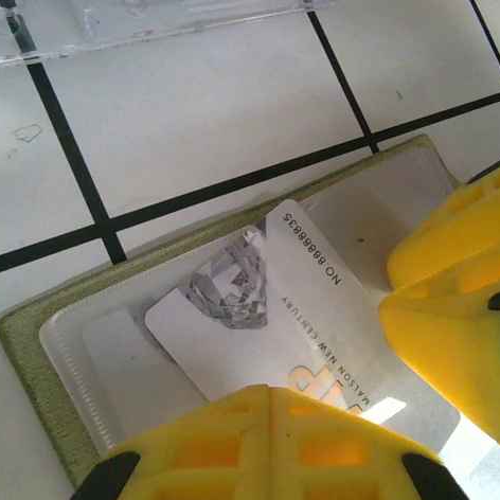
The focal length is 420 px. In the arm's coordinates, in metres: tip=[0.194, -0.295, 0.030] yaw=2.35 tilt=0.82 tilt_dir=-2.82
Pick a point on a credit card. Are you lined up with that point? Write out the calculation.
Credit card: at (261, 307)
Going straight down, the gripper lands at: (228, 401)
Gap right in the image ≈ 0.005 m
Gap up in the image ≈ 0.025 m
Image right, in the arm's axes = (cos(yaw), sin(yaw)) = (cos(2.35), sin(2.35)) = (-0.703, 0.711)
Image up, in the arm's axes = (-sin(yaw), cos(yaw)) = (-0.711, -0.703)
Move = gap right × image right + gap up × image up = 0.005 × (-0.703, 0.711) + 0.025 × (-0.711, -0.703) = (-0.021, -0.014) m
New position = tip + move = (0.194, -0.295) + (-0.021, -0.014) = (0.173, -0.309) m
Length of the move = √((-0.021)² + (-0.014)²) = 0.025 m
Lined up (within 0.02 m)? 0.025 ≥ 0.02, so no
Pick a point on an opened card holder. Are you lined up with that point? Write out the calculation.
Opened card holder: at (24, 341)
Going straight down, the gripper lands at: (228, 401)
Gap right in the image ≈ -0.050 m
Gap up in the image ≈ 0.015 m
Image right, in the arm's axes = (cos(yaw), sin(yaw)) = (cos(2.35), sin(2.35)) = (-0.703, 0.711)
Image up, in the arm's axes = (-sin(yaw), cos(yaw)) = (-0.711, -0.703)
Move = gap right × image right + gap up × image up = -0.050 × (-0.703, 0.711) + 0.015 × (-0.711, -0.703) = (0.024, -0.046) m
New position = tip + move = (0.194, -0.295) + (0.024, -0.046) = (0.218, -0.341) m
Length of the move = √(0.024² + (-0.046)²) = 0.052 m
Lined up (within 0.02 m)? 0.052 ≥ 0.02, so no
